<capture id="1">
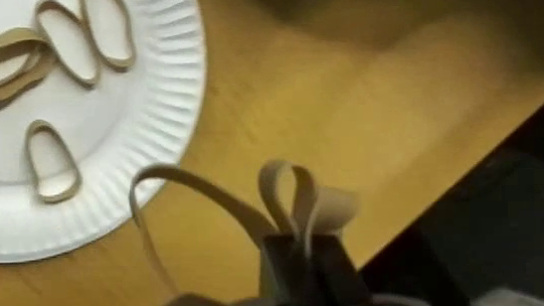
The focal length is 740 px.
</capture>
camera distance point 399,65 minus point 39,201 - 7.7 centimeters
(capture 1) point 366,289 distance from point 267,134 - 34.6 centimeters
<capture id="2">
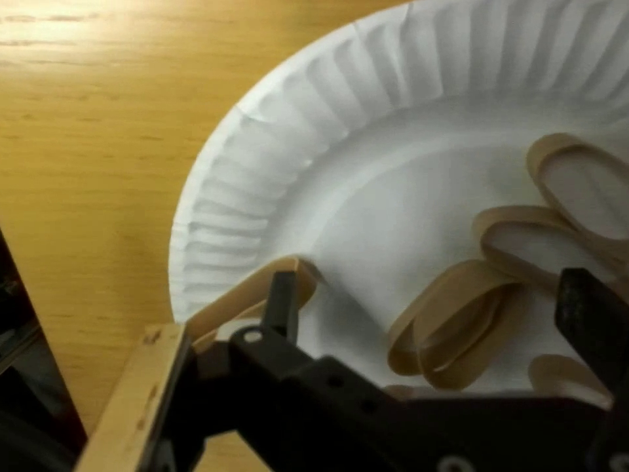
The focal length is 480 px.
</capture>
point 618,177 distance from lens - 14.5 centimeters
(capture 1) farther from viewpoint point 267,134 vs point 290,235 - point 267,134
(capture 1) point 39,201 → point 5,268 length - 5.0 centimeters
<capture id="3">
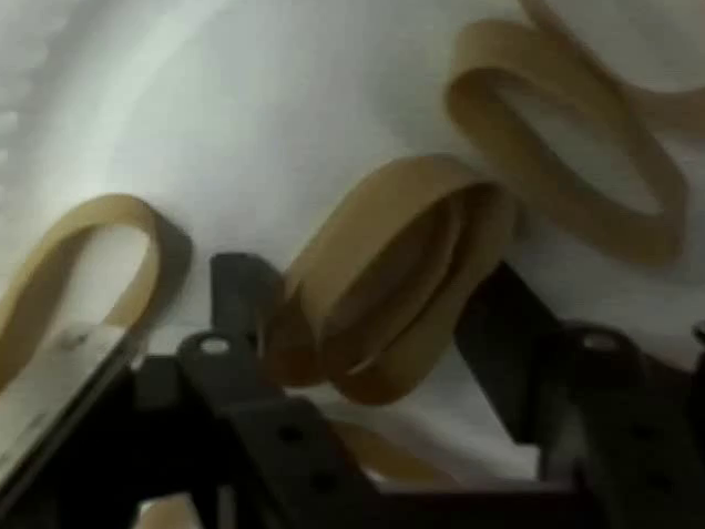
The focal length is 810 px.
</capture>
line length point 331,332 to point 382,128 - 4.0 centimeters
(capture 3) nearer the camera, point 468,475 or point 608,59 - point 608,59
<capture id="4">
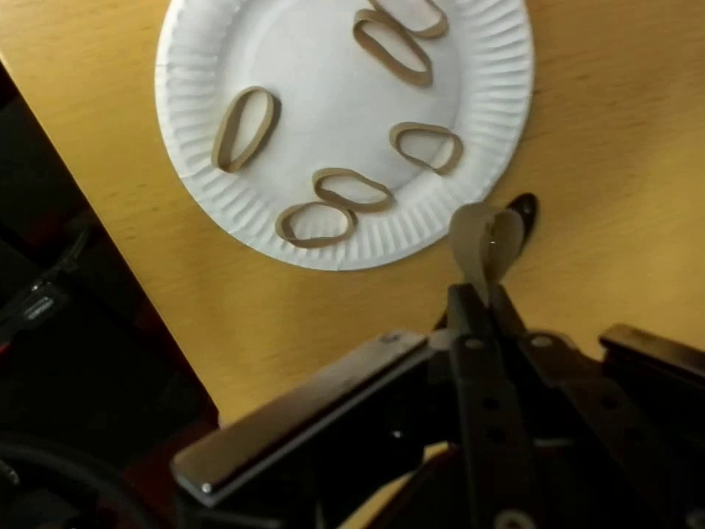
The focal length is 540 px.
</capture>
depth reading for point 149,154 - 33.1 centimeters
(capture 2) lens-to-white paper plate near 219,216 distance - 17.6 centimeters
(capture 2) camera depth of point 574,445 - 8.1 centimeters
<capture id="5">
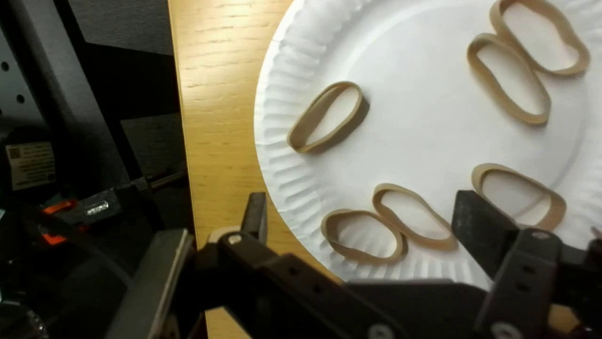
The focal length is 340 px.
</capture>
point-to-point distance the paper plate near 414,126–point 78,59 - 24.0 centimeters
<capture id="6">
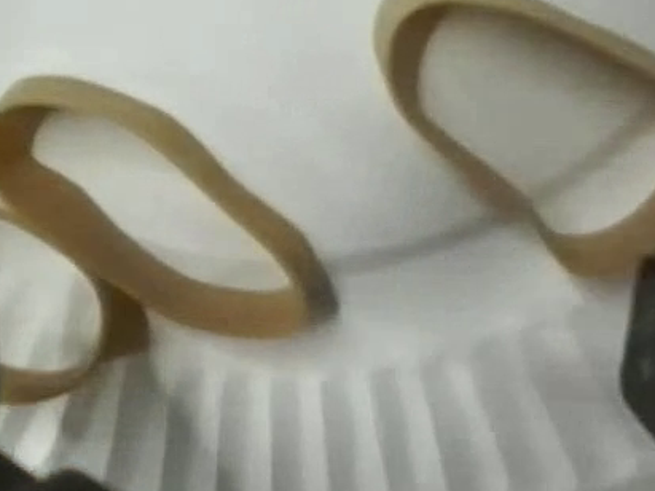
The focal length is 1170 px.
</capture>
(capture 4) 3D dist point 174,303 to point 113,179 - 9.5 centimeters
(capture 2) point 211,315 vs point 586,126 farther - point 211,315
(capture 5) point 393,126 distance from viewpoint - 20.8 centimeters
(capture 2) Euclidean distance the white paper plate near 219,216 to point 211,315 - 3.7 centimeters
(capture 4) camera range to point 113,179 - 33.5 centimeters
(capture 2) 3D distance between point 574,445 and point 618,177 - 9.8 centimeters
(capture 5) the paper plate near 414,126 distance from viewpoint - 20.6 centimeters
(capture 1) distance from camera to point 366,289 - 14.4 centimeters
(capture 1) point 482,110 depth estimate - 54.7 centimeters
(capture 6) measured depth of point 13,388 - 18.1 centimeters
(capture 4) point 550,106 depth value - 36.8 centimeters
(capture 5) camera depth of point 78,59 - 25.1 centimeters
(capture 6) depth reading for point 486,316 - 18.2 centimeters
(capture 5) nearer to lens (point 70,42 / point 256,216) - point 256,216
